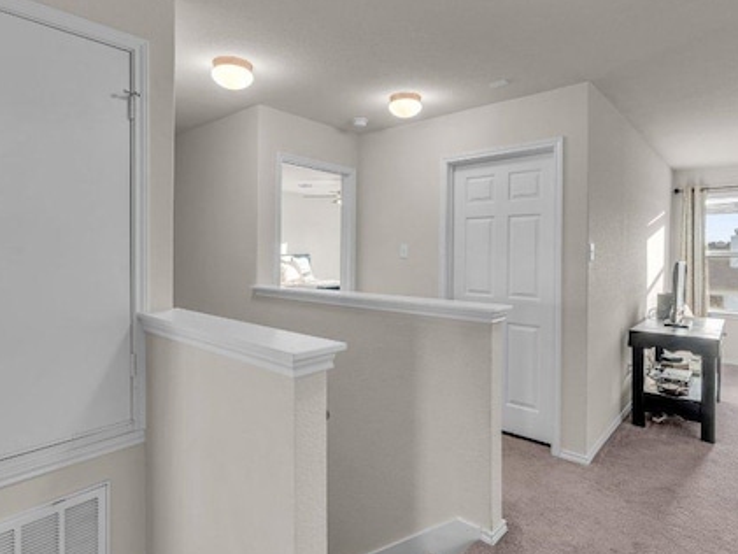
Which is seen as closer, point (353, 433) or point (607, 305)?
point (353, 433)

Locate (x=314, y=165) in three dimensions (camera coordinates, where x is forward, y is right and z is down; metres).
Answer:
(3.71, -0.46, -0.95)

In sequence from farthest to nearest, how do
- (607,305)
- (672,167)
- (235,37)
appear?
1. (672,167)
2. (607,305)
3. (235,37)

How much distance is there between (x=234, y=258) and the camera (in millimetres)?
3516

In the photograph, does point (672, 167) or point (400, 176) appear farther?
point (672, 167)

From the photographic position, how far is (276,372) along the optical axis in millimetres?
1202

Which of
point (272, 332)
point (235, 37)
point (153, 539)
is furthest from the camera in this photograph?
point (235, 37)

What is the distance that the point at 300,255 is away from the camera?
309 inches

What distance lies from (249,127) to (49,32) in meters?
1.93

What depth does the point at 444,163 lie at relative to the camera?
3494mm

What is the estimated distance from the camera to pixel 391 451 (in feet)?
7.96

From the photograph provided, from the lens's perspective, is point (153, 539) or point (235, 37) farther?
point (235, 37)

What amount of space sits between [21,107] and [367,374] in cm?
190

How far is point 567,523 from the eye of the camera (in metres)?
2.23

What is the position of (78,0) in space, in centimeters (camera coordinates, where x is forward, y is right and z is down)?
(159, -108, -103)

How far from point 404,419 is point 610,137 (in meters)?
2.47

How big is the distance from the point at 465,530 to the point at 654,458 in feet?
5.29

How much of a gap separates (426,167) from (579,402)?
6.71 feet

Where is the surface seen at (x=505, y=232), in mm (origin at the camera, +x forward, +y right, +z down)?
(3281, 1014, -340)

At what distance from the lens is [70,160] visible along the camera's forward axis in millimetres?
1582

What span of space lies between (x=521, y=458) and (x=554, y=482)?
1.09ft

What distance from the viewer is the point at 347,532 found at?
2.71m

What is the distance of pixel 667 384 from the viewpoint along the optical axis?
3.51 m
